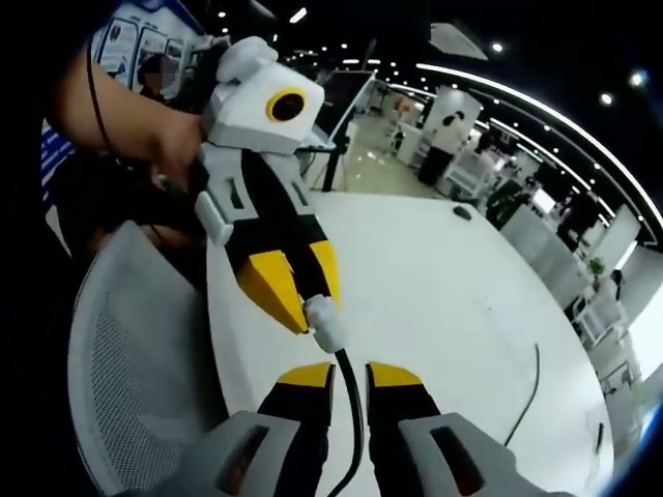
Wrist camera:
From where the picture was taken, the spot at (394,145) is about 3.917 meters away.
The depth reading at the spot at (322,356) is 0.295 meters.
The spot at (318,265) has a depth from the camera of 0.132 meters.
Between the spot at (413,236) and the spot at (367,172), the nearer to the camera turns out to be the spot at (413,236).
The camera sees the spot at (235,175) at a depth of 0.122 meters.
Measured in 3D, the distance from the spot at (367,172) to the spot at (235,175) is 3.160 meters.
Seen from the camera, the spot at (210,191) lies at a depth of 0.107 meters.
